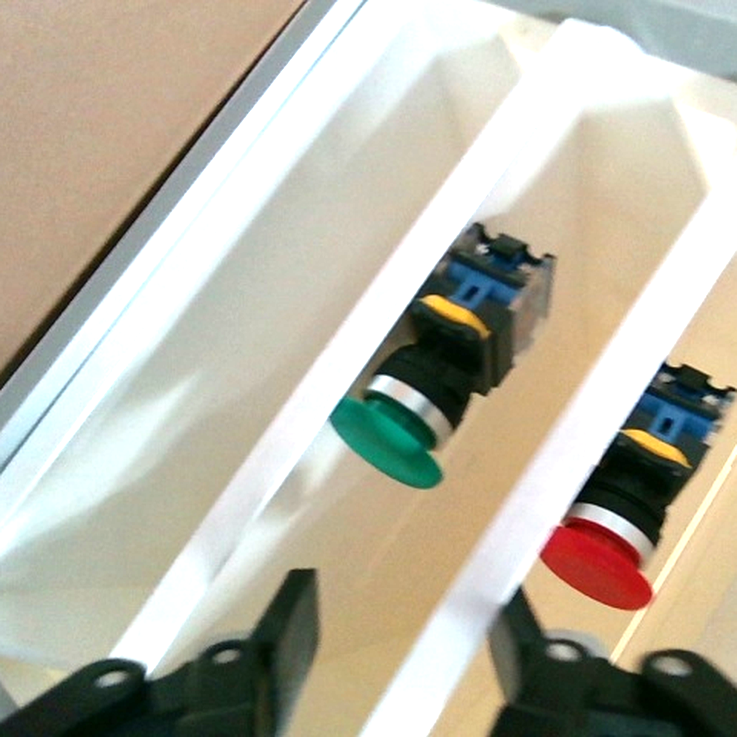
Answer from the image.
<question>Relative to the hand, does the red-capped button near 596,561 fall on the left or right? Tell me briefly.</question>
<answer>Hmm, right.</answer>
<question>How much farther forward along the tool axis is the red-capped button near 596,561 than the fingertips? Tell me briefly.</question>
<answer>Close to 9 mm.</answer>
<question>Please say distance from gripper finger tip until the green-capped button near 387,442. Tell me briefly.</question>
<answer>44 mm.</answer>
